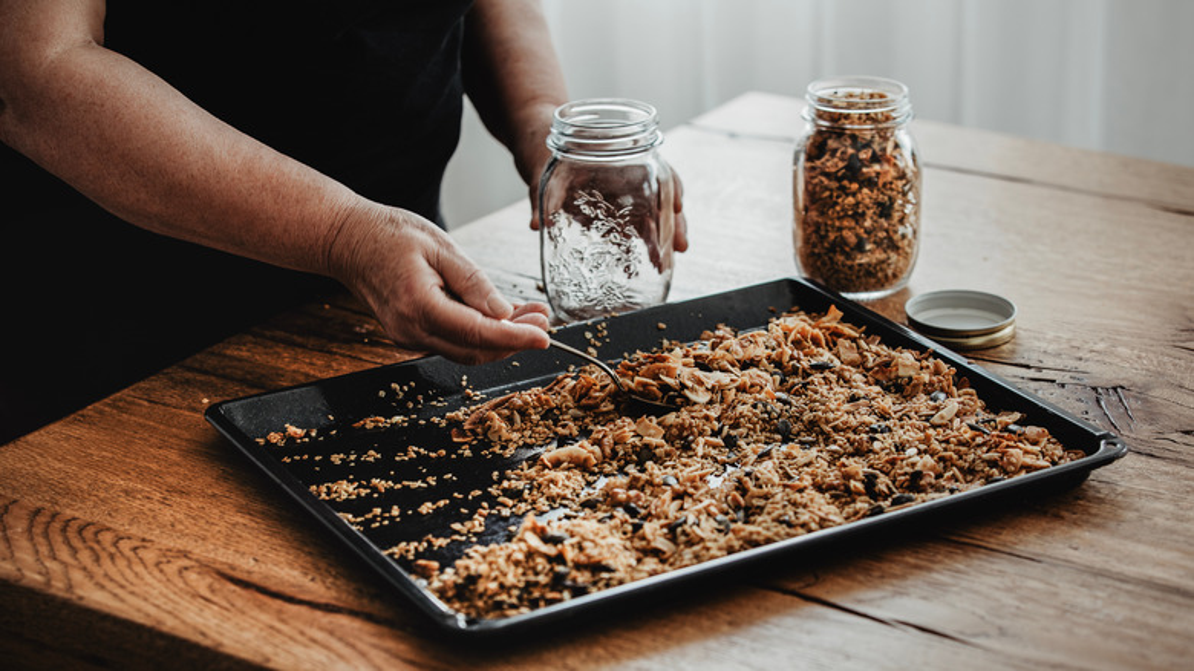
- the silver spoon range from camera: 3.7 feet
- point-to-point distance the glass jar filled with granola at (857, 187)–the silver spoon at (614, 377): 0.8 feet
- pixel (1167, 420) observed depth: 3.6 feet
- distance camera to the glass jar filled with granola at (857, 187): 4.1 feet
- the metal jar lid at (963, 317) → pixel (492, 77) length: 1.5 feet
